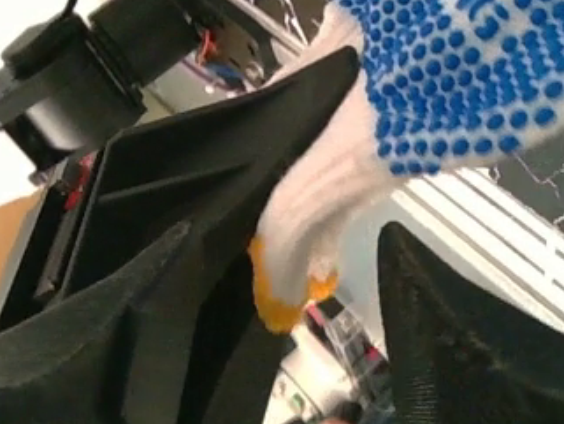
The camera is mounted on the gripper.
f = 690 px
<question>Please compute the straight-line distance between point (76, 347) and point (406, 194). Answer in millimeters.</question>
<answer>341</answer>
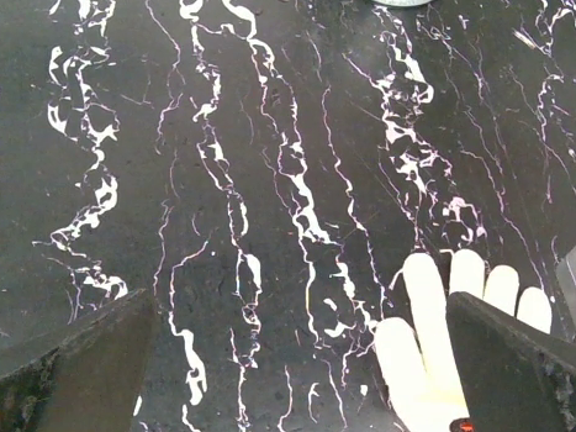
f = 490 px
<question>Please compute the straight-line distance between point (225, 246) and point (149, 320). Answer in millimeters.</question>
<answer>226</answer>
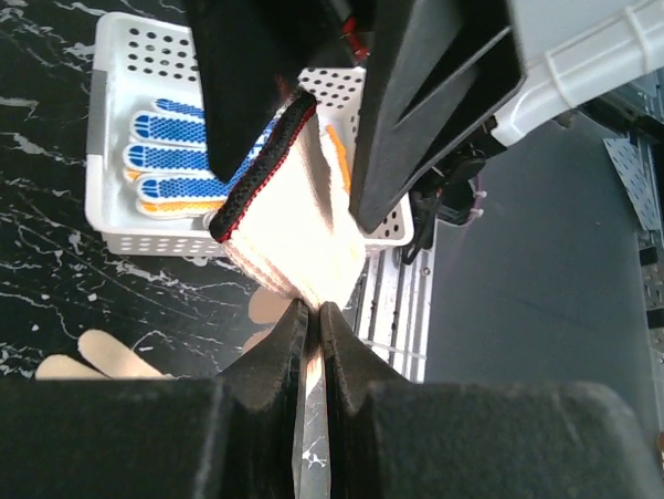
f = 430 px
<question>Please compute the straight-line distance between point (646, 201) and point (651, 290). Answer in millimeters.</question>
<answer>181</answer>
